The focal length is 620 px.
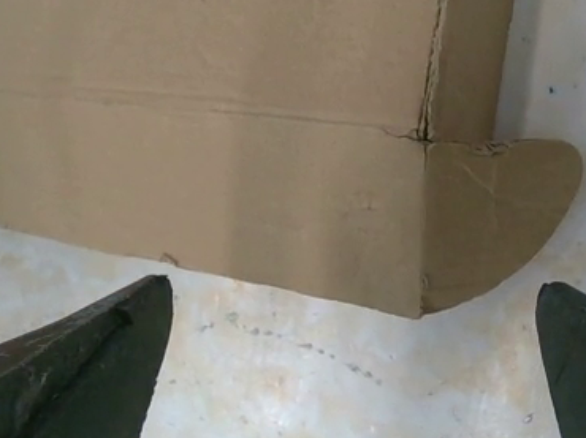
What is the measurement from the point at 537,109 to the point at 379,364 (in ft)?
0.38

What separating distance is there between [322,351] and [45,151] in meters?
0.14

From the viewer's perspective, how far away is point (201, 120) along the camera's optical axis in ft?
0.71

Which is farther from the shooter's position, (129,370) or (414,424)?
(414,424)

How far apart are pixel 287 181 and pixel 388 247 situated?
0.131 feet

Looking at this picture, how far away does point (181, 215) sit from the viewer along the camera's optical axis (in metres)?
0.23

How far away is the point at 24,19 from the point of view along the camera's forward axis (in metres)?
0.26

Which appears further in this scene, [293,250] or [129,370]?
[293,250]

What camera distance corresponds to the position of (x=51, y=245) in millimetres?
343

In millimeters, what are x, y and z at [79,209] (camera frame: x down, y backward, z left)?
(-4, -256, 84)

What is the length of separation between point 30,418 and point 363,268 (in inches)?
4.69

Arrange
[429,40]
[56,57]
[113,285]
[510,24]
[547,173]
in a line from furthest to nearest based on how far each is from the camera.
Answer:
[113,285] → [56,57] → [510,24] → [547,173] → [429,40]

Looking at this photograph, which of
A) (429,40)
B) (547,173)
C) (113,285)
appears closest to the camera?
(429,40)

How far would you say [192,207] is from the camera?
225 millimetres

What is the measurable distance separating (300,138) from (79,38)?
0.350 feet

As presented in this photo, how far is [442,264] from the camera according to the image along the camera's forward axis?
7.38 inches

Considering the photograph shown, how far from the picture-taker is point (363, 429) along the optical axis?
245 mm

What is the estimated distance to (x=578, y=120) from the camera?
210 mm

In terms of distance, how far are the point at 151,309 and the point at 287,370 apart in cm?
13.3

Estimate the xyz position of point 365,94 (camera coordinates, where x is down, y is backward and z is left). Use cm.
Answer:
(-3.7, -18.5, -2.2)

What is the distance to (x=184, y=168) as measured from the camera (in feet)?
0.73

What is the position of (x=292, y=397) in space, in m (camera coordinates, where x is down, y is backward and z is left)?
(0.075, -0.262, 0.000)
